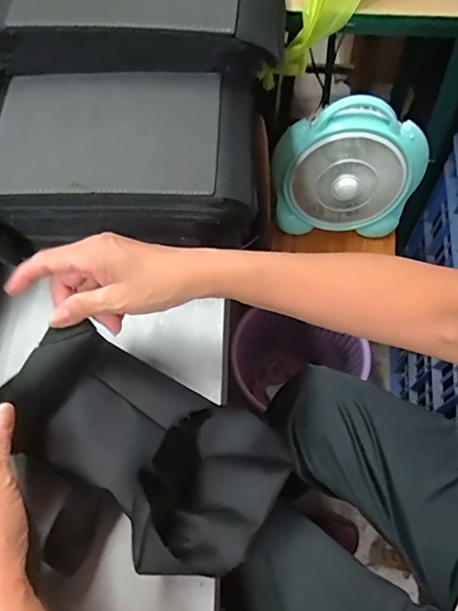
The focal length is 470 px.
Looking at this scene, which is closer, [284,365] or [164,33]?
[164,33]

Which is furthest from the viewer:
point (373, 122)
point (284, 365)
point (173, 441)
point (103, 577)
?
point (284, 365)

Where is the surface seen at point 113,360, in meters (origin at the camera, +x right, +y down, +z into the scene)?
(-0.109, 0.052, 0.439)

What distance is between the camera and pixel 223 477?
0.422m

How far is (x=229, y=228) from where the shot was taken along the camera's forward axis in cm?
49.6

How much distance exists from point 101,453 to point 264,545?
0.675ft

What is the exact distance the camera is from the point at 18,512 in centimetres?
30.3

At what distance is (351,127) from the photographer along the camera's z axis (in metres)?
0.725

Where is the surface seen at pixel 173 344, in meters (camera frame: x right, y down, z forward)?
(-0.058, 0.040, 0.486)

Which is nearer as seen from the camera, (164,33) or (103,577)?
(103,577)

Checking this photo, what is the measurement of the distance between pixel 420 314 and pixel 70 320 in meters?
0.282

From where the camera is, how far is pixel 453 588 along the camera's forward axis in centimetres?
47.7

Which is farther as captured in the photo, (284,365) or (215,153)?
(284,365)

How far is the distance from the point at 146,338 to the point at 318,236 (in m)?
0.495

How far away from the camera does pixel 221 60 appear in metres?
0.486

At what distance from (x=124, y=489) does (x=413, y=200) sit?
93.5cm

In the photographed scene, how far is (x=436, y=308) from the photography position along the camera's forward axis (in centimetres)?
37.9

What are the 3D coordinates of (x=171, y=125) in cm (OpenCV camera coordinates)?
(-5.7, -17.3, 47.0)

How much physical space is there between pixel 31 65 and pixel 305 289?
375 mm

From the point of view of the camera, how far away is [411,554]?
0.506 m

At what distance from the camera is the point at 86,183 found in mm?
441

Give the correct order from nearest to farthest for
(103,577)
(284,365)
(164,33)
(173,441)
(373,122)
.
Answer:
(173,441), (103,577), (164,33), (373,122), (284,365)

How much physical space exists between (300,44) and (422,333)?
0.500 meters
